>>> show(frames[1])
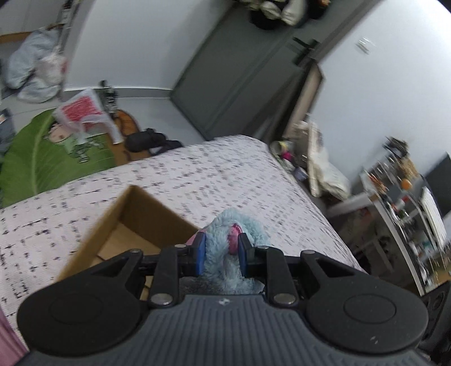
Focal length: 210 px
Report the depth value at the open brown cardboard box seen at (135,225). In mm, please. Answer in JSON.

{"estimate_mm": 292}

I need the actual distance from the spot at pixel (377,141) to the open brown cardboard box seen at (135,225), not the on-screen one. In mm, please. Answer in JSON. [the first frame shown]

{"estimate_mm": 1214}

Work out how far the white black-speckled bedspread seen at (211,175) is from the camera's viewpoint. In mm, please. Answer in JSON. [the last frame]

{"estimate_mm": 503}

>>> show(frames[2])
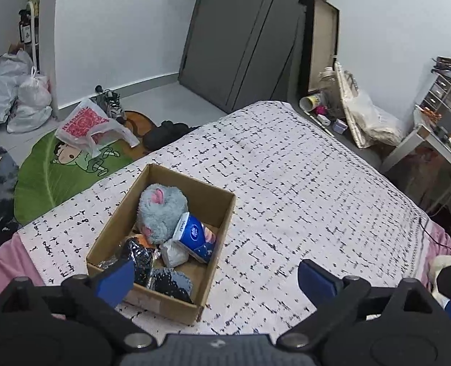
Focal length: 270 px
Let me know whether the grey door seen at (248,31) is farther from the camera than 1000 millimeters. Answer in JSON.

{"estimate": true}

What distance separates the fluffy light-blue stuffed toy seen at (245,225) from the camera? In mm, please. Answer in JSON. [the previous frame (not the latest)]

{"estimate_mm": 157}

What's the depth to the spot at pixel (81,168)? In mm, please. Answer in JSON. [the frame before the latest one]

{"estimate_mm": 762}

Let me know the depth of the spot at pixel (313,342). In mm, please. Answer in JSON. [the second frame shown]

{"estimate_mm": 57}

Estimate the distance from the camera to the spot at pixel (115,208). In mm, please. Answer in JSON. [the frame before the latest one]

{"estimate_mm": 221}

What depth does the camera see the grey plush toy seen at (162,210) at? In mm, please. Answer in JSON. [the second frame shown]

{"estimate_mm": 390}

